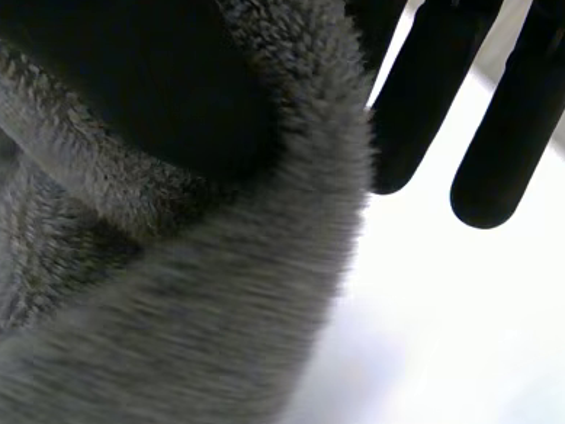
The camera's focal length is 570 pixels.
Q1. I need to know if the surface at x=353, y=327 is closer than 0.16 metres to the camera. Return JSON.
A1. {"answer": false}

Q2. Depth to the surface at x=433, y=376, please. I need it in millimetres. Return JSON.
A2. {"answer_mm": 315}

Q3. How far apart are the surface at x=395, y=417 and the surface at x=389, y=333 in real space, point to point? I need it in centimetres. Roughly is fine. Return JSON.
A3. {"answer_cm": 5}

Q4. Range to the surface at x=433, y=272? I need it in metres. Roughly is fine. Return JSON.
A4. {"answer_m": 0.38}

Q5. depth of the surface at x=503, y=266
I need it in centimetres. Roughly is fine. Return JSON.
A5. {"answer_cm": 41}

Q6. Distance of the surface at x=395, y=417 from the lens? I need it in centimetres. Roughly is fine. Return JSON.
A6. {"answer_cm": 29}

